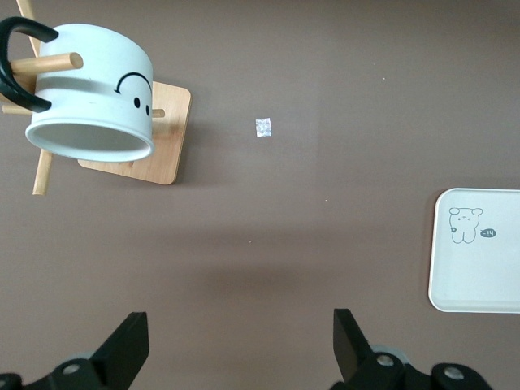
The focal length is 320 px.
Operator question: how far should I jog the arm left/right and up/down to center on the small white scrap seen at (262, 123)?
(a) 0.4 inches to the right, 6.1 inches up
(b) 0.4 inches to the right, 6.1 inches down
a
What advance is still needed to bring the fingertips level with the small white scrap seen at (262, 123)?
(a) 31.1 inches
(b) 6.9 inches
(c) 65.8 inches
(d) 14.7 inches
d
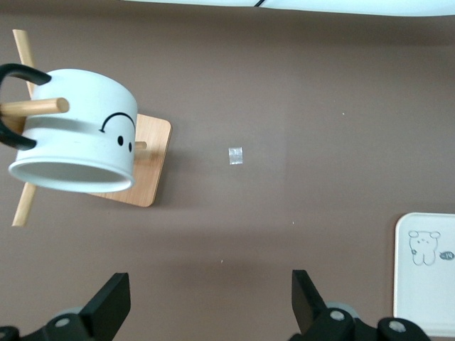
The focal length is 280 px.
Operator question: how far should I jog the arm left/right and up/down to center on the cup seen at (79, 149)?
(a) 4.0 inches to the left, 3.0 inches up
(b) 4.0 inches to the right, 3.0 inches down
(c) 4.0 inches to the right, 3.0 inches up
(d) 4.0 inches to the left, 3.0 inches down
a
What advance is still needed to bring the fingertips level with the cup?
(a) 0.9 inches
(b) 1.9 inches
b
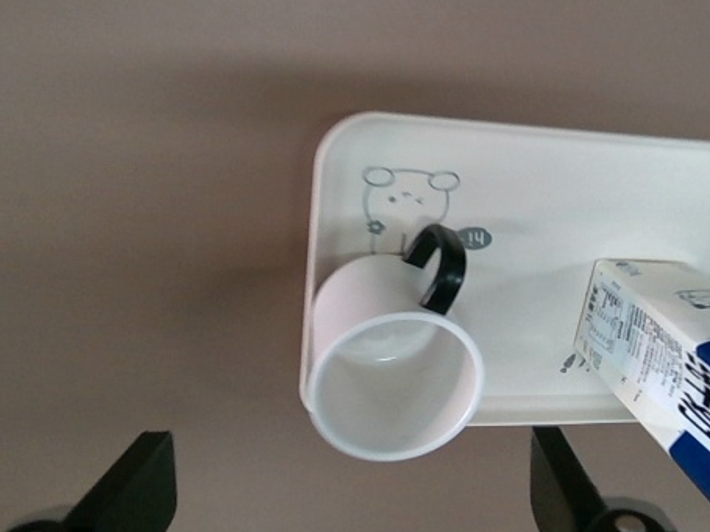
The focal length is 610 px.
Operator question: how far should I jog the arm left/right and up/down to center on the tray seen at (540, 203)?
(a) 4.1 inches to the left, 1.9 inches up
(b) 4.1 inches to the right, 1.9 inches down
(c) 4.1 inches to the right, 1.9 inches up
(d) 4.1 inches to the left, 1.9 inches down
c
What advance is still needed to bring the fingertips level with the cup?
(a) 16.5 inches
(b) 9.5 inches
b
